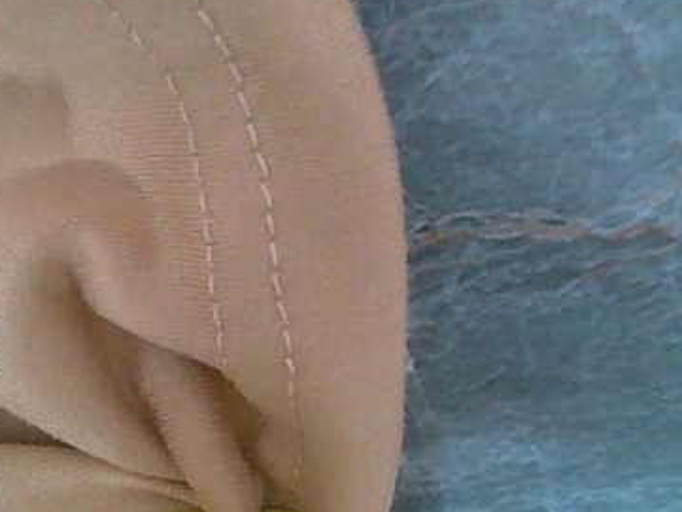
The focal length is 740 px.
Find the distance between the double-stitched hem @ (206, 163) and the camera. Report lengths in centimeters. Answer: 6.9 centimeters
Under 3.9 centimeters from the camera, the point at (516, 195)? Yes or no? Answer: no
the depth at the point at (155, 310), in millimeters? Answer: 72 millimeters
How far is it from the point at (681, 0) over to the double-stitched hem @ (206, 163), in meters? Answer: 0.044 meters
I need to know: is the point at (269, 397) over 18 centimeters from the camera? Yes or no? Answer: no
